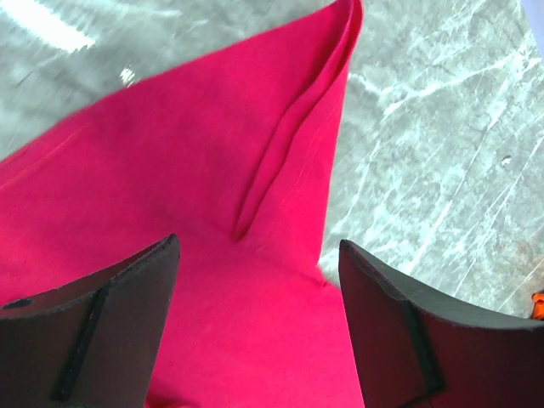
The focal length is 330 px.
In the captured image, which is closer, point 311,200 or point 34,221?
point 34,221

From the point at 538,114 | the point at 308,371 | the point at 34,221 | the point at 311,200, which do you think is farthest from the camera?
the point at 538,114

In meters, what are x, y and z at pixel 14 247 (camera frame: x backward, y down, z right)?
(-0.177, 0.022, -0.138)

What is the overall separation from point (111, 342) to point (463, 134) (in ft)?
1.110

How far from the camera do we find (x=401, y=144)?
28.4cm

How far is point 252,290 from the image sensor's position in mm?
258

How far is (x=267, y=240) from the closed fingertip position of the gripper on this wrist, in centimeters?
9.9

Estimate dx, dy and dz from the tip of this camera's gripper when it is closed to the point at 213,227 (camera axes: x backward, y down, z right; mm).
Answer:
(-76, -3, -33)

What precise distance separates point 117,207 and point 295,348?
20.4 cm

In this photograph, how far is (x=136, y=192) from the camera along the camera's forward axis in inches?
7.72

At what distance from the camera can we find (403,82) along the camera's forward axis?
262 mm

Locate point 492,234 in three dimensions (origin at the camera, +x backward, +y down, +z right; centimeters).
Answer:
(-40.4, 3.4, 27.2)

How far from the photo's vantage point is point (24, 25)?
15.1cm

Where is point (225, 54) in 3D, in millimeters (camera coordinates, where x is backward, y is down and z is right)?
(-193, -88, -26)

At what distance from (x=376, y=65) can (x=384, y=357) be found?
0.717 ft

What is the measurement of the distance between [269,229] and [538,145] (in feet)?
1.156

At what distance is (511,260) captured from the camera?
45.0 cm

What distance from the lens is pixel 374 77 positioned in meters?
0.248

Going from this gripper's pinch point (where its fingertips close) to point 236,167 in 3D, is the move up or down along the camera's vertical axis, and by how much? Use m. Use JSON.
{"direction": "up", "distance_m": 0.043}

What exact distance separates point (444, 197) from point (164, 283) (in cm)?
30.1

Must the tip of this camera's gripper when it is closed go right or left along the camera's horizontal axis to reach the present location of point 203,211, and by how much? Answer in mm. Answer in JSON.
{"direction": "left", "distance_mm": 38}

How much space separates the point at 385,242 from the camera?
1.042 ft

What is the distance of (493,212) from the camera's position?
1.273 feet

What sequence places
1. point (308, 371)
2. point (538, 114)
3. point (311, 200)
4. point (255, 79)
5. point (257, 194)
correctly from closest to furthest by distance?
point (255, 79) → point (257, 194) → point (311, 200) → point (308, 371) → point (538, 114)

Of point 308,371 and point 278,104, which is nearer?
point 278,104

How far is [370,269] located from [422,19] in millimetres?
231

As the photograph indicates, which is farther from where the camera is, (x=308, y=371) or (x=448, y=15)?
(x=308, y=371)
